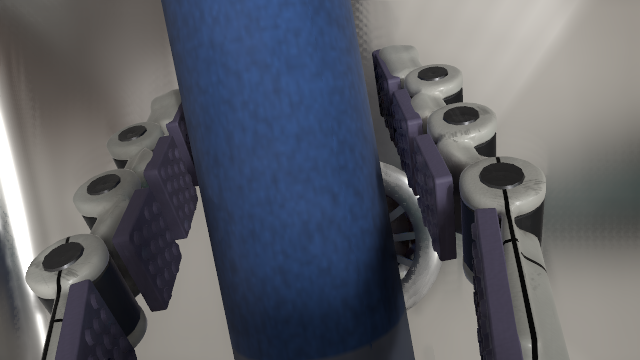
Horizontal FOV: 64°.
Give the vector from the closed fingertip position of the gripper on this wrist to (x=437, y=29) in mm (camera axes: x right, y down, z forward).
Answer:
(64, -55, 89)

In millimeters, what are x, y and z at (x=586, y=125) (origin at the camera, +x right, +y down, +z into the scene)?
(121, -25, 232)

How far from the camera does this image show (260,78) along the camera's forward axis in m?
0.11

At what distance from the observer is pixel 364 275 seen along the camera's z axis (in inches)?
4.57

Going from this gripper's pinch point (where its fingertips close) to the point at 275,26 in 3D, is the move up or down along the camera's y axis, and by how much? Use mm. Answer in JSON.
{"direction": "up", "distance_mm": 17}

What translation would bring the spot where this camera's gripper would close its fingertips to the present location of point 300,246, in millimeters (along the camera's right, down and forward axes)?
(5, 30, -38)

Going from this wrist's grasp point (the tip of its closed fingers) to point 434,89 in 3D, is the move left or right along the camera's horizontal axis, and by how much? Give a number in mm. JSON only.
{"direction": "right", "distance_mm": 37}

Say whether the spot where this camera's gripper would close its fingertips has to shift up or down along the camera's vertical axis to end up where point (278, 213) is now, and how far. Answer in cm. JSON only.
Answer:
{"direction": "down", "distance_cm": 2.3}

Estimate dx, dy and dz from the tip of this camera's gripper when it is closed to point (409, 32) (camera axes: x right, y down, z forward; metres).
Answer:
(0.051, -0.054, 0.091)

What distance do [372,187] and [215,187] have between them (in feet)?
0.12

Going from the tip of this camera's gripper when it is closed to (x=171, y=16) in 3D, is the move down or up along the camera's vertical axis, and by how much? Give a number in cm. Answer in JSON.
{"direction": "up", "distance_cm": 2.3}

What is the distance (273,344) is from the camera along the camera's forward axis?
4.51 inches

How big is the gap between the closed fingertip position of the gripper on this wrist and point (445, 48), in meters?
0.12

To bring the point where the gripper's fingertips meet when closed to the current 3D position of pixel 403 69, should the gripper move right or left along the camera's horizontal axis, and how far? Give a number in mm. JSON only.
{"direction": "right", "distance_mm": 31}

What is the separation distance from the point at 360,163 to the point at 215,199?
3.5 cm

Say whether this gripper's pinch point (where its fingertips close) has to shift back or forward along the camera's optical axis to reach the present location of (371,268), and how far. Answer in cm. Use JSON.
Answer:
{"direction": "back", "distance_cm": 3.1}

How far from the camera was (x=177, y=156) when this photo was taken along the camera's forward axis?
134mm

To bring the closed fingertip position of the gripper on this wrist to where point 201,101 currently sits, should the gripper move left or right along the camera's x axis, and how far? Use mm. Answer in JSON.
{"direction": "left", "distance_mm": 18}

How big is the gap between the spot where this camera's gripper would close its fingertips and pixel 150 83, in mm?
142

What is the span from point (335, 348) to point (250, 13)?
0.246ft
